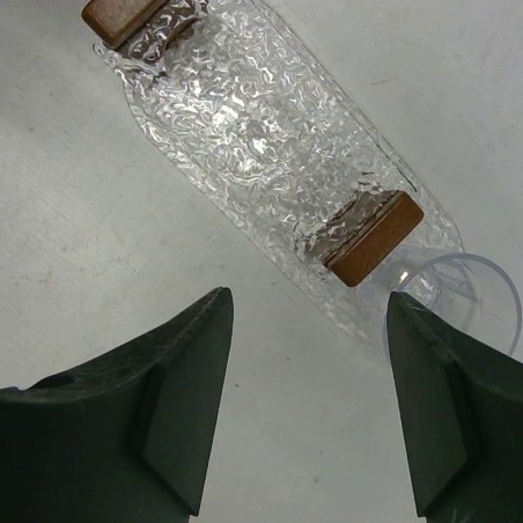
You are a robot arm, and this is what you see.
**Identify whether the brown block seen at (377, 221) is left or right of the gripper in the image.**
right

**Along the approach direction, how far must the gripper still advance to reach the brown block seen at (377, 221)? Report lengths in meters. Digits only.**
0.086

